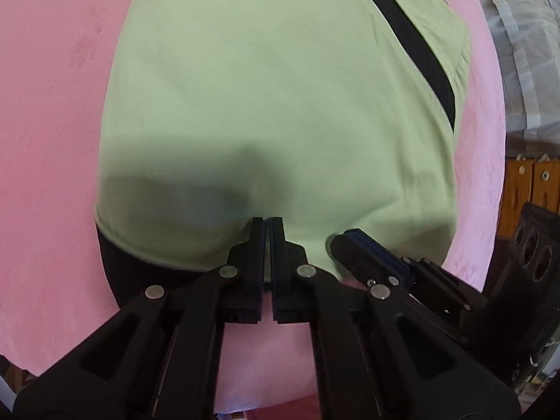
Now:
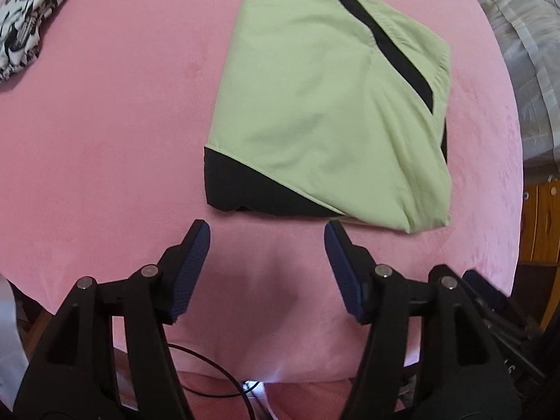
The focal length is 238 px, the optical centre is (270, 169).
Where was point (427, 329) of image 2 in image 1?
on the gripper
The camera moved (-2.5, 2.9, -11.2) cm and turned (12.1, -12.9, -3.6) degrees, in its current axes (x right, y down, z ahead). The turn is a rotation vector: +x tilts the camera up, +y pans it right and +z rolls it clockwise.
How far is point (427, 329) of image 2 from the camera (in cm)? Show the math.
Match in image 1: it moves with the camera, so can't triangulate
Depth by eye ≈ 6.1 cm
